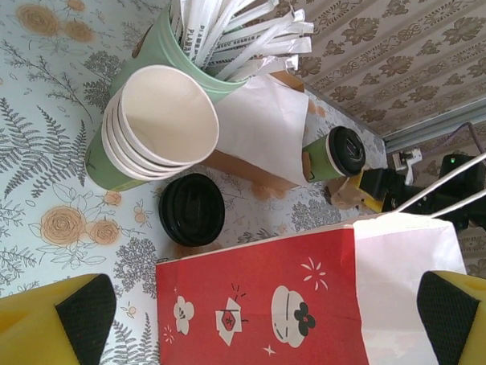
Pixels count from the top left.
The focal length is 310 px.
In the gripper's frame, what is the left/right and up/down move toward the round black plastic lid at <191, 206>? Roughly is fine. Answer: left: 4 inches, down: 6 inches
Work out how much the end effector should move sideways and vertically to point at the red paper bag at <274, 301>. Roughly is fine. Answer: right: 0 inches, down: 5 inches
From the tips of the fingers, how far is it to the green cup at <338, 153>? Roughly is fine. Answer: 17 inches
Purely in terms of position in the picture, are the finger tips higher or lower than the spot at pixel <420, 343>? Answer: higher
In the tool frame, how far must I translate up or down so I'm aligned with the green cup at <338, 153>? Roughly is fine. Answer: down: 5 inches
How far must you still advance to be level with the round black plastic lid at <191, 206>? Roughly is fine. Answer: 11 inches
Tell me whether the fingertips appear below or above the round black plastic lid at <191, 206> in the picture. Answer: below
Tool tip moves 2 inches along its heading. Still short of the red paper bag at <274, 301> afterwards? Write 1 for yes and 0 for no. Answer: 1
